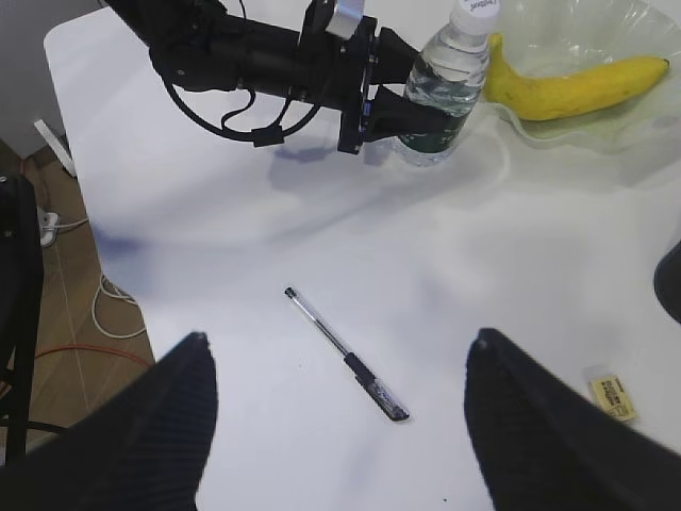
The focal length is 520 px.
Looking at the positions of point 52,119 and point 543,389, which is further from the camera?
point 52,119

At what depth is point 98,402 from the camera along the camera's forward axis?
1.302m

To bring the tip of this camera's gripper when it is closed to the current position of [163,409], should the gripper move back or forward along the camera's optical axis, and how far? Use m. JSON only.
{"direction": "back", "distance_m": 0.033}

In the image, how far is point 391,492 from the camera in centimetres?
39.2

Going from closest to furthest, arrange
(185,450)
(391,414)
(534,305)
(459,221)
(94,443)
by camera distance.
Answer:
(94,443), (185,450), (391,414), (534,305), (459,221)

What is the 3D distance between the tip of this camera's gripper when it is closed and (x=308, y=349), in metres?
0.342

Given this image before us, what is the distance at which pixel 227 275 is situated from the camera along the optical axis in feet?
1.639

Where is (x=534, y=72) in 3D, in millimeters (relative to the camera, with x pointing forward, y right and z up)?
(583, 213, 179)

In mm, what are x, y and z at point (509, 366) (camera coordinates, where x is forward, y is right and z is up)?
(97, 31, -24)

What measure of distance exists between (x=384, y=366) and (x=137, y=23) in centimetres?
32.2

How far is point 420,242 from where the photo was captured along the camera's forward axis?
1.622ft

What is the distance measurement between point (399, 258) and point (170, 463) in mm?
406

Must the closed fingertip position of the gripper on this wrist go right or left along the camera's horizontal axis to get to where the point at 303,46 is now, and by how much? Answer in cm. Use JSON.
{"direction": "left", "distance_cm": 2.8}

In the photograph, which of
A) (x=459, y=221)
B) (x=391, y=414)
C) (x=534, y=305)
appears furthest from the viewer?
(x=459, y=221)

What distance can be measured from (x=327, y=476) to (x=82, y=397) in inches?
44.60

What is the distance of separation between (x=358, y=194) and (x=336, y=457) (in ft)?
0.809

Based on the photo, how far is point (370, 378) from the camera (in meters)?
0.429

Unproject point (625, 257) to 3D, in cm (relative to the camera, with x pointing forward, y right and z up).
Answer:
(46.6, 25.0, -2.0)

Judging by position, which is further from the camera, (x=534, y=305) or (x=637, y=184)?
(x=637, y=184)

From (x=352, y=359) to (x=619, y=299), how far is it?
0.233 metres

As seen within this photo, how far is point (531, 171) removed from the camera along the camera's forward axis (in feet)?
1.710

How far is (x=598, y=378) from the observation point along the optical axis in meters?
0.413

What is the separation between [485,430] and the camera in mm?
106

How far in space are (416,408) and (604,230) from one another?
0.238 meters

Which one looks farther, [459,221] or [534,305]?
[459,221]

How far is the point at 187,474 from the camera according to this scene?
0.329 ft

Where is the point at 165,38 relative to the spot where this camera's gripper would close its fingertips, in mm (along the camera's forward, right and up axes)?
(254, -125, 165)
